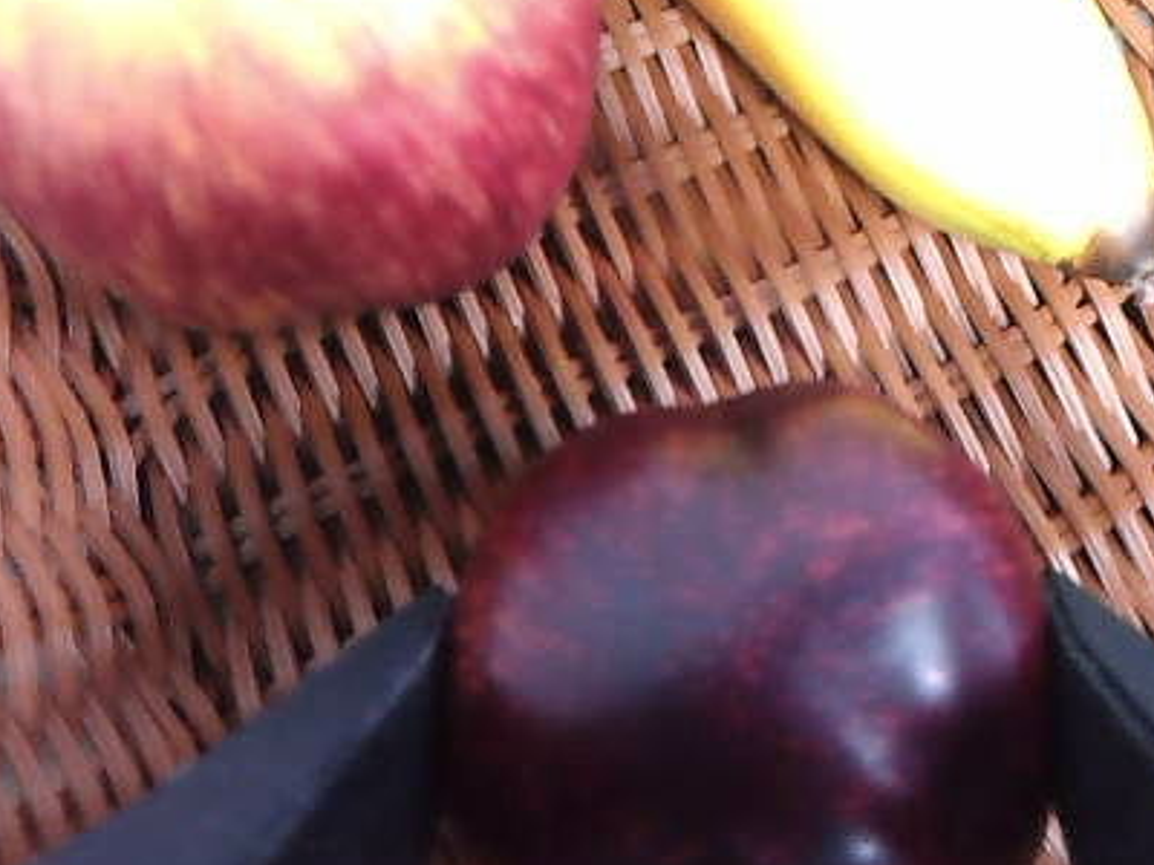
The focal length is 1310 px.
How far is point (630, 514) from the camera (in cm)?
10.9
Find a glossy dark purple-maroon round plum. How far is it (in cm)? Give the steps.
Pixel: (745, 679)
Opposite edges: (451, 690), (1042, 690)
Size in pixels = 1042 − 451 = 591 px
Actual size ≈ 4.8 cm
Distance from the camera = focal length × actual size / size in pixels = 1310 × 4.8 / 591 = 10.6 cm
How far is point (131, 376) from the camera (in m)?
0.169
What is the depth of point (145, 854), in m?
0.078
